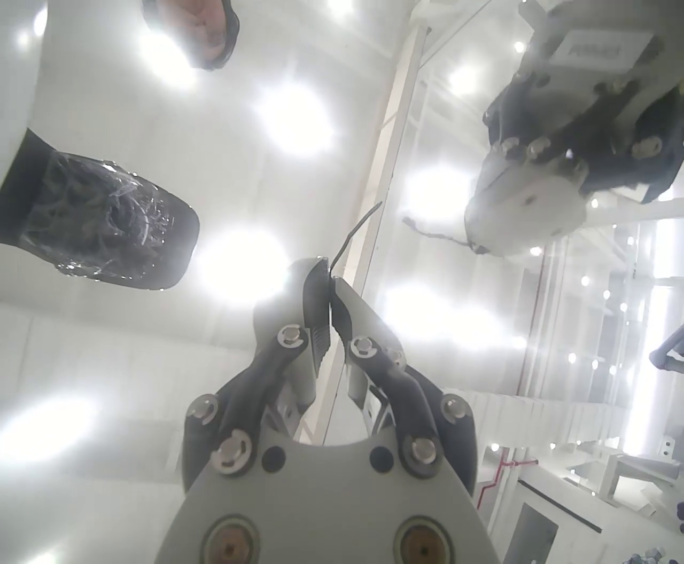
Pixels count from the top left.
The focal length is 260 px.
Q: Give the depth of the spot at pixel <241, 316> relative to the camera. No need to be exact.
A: 279 cm.
